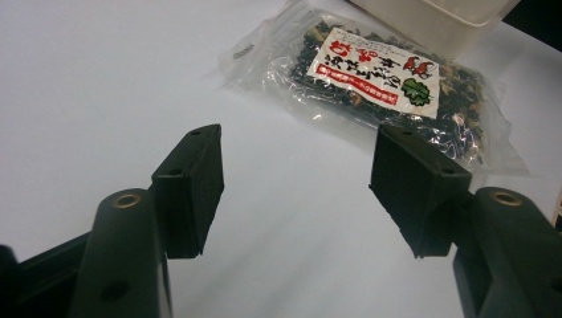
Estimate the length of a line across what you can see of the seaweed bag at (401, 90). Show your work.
Real size ~ 28.3 cm
Endpoints: (245, 38), (509, 127)
Size in the image = sqrt((509 - 245)**2 + (127 - 38)**2) = 279 px
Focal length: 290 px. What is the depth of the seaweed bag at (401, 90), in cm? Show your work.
Depth = focal length * real size / size in the image = 290 * 28.3 / 279 = 29.4 cm
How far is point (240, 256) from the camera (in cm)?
17.5
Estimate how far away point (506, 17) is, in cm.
47.5
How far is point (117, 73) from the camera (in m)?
0.24
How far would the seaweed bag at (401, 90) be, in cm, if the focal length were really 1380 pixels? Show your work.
Depth = focal length * real size / size in the image = 1380 * 28.3 / 279 = 140.0 cm
